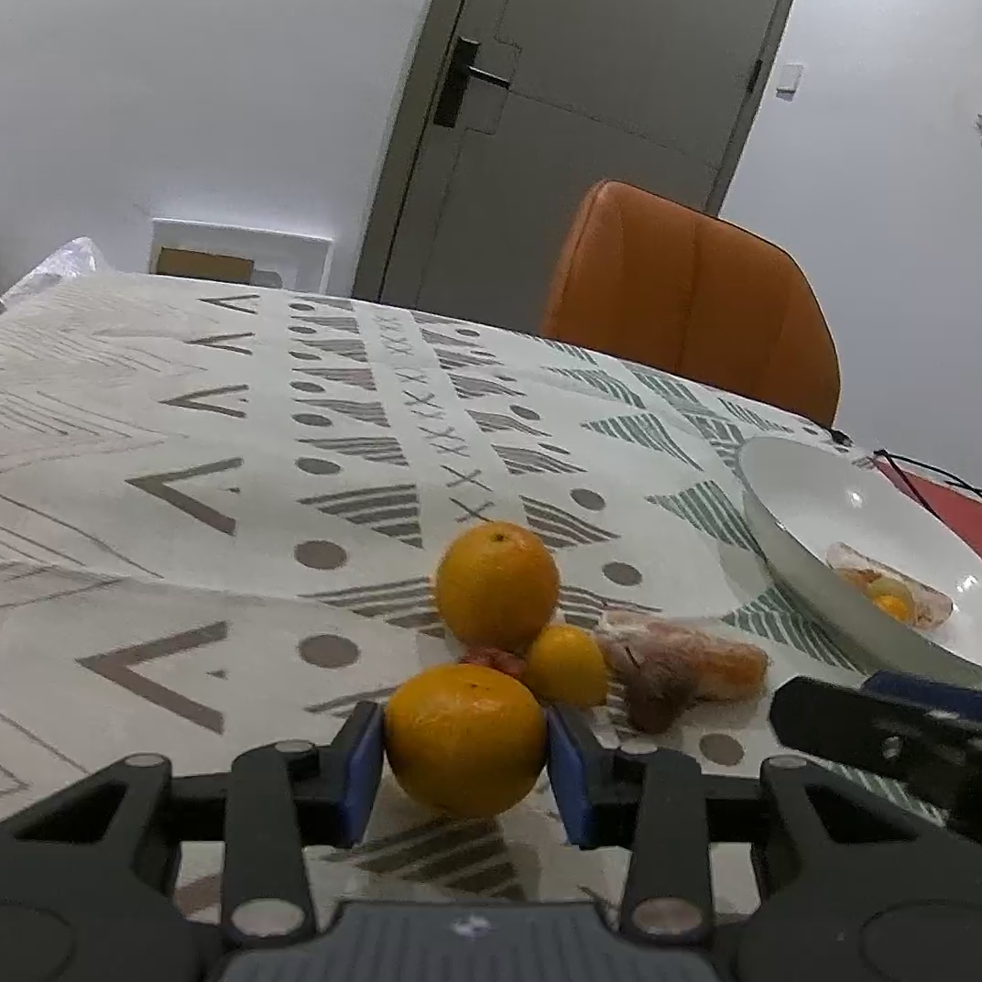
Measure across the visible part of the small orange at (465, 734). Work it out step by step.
Physical size ≈ 3.2 cm
Edges: (465, 665), (465, 816)
Apparent size = 816 - 665 = 151 px
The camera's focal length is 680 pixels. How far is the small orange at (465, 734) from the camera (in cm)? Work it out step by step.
Depth = focal length · physical size / apparent size = 680 · 3.2 / 151 = 14.4 cm
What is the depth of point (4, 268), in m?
1.35
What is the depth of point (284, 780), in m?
0.09
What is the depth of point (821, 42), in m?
1.15
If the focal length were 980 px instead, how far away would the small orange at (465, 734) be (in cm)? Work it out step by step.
Depth = focal length · physical size / apparent size = 980 · 3.2 / 151 = 20.8 cm
